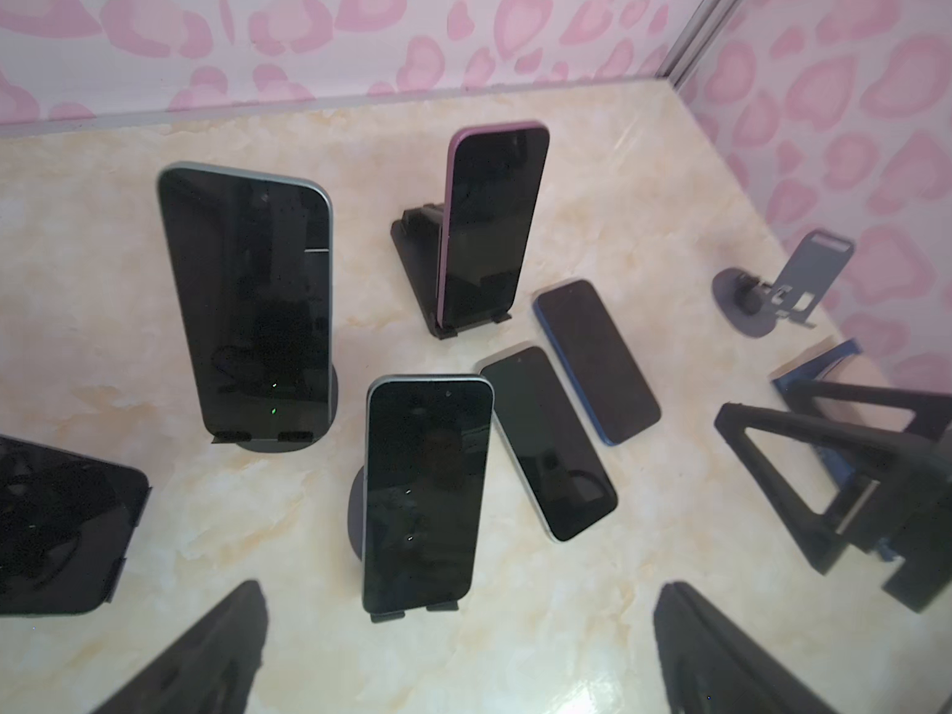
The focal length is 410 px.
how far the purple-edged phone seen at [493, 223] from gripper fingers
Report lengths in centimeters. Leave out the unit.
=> 25
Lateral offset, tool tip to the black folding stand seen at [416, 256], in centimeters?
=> left 4
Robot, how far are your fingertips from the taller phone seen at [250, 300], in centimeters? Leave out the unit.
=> 17
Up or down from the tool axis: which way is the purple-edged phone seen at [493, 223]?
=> up
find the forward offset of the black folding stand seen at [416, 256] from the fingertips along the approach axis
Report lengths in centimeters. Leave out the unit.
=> 32
